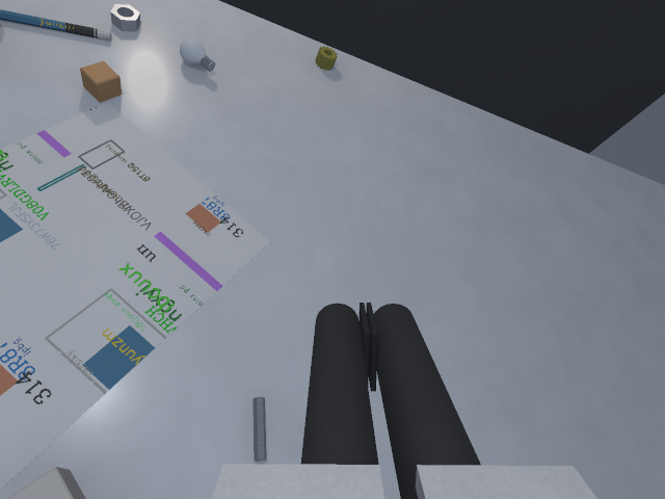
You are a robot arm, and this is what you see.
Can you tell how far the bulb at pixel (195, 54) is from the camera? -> 44.1cm
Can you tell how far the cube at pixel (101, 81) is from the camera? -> 37.7cm
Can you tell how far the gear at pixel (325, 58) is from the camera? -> 52.4cm
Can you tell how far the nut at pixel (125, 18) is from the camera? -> 44.0cm
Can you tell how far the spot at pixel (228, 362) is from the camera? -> 31.8cm
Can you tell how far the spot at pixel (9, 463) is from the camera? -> 24.7cm
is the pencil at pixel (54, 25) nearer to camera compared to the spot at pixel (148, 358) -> no
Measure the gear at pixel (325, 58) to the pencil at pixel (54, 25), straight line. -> 29.3cm
